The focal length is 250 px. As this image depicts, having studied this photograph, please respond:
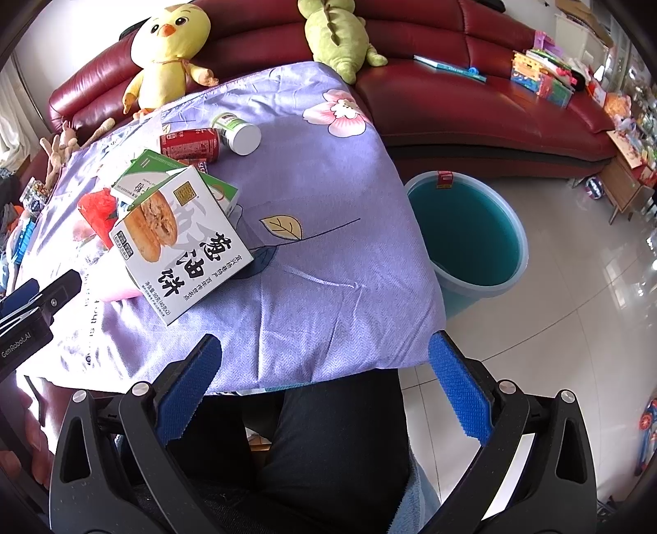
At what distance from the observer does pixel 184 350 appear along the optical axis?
0.656 ft

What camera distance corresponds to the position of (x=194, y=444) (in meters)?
0.191

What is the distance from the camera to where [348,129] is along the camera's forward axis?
13.82 inches

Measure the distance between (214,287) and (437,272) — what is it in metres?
0.251

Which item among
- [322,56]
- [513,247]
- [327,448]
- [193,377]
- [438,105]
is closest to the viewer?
[193,377]

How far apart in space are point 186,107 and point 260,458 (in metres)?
0.753

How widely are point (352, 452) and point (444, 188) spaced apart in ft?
1.404

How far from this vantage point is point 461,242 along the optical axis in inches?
19.21

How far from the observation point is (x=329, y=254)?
24.6cm

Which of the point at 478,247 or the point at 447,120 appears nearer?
the point at 478,247

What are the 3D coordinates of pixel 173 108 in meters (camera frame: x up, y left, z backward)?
(0.432, 0.418, -0.507)

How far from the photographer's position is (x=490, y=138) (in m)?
0.619

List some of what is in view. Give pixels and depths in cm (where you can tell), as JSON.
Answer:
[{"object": "pancake box", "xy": [181, 238], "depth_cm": 17.3}, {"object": "tiled floor", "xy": [575, 329]}]

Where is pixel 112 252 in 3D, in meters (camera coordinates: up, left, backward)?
(0.012, 0.219, -0.192)

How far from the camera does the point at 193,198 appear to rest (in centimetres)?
17.4

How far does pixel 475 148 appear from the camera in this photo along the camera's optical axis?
2.211 feet

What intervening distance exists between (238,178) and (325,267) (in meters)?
0.184

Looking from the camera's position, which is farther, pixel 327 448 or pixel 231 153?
pixel 231 153
